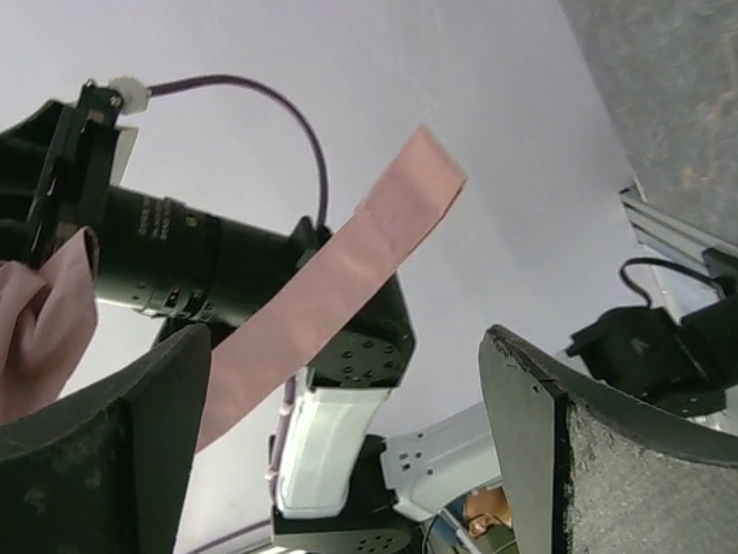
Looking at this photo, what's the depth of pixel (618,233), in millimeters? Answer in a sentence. Relative to the camera, pixel (618,233) sits at a depth of 726 mm.
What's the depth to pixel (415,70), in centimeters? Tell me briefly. The camera is separated from pixel (415,70) by 67.7 cm.
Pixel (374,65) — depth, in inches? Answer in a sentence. From the viewpoint of this photo, pixel (374,65) is 26.7 in away.
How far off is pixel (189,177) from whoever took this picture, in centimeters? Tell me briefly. Along the camera's viewing axis, pixel (189,177) is 73.6 cm out.
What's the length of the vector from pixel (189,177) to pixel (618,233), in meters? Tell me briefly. The 3D distance between pixel (189,177) and pixel (618,233) comes to 0.570 m.
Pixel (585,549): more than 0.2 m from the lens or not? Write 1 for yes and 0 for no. 0
